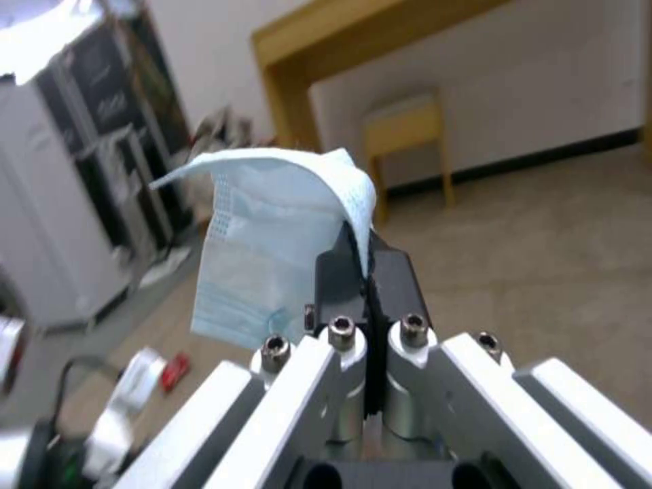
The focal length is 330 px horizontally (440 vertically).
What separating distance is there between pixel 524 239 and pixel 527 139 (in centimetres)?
56.2

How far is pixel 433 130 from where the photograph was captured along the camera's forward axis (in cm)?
141.0

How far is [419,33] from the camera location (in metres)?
1.475

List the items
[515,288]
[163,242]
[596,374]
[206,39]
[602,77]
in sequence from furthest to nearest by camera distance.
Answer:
[163,242] > [206,39] > [602,77] > [515,288] > [596,374]

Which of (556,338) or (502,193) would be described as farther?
(502,193)

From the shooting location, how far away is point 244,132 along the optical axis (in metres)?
1.536

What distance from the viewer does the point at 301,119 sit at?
1.510 meters

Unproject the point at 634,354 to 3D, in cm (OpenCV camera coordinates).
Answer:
(65.7, 17.7, 70.3)

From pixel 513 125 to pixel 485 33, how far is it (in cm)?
33.5

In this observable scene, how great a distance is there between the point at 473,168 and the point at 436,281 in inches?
28.16

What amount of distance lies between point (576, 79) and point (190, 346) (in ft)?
5.878

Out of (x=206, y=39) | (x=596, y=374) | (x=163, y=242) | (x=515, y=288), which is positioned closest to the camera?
(x=596, y=374)

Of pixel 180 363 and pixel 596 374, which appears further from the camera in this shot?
pixel 180 363

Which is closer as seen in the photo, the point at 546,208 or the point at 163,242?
the point at 546,208

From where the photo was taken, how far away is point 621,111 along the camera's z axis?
1.346 meters

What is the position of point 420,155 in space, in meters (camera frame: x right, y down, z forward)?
(0.479, -0.341, 1.702)

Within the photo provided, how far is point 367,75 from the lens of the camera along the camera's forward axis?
1689 millimetres

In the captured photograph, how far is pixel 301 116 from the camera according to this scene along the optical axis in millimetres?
1527

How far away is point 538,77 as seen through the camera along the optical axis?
1418 millimetres

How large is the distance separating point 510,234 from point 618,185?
0.406 m

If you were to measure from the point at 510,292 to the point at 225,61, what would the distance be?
166.4 cm

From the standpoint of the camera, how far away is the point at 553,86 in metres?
1.408

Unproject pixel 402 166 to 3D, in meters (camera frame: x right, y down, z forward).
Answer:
(0.399, -0.308, 1.753)
